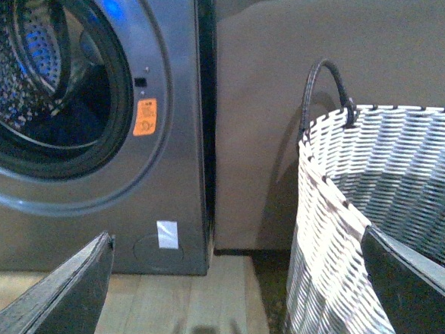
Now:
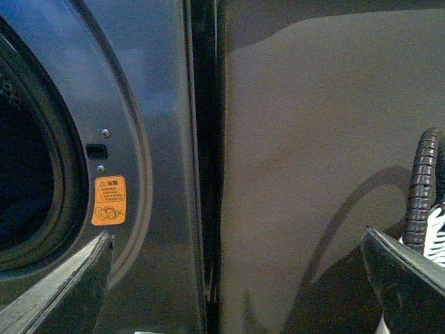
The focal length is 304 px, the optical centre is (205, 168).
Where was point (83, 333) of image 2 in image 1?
on the gripper
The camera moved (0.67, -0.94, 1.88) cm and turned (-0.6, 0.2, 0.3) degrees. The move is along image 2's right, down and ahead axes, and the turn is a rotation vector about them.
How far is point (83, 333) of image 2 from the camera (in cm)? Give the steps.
Match in image 1: it moves with the camera, so can't triangulate
Estimated depth ≈ 8.2 cm
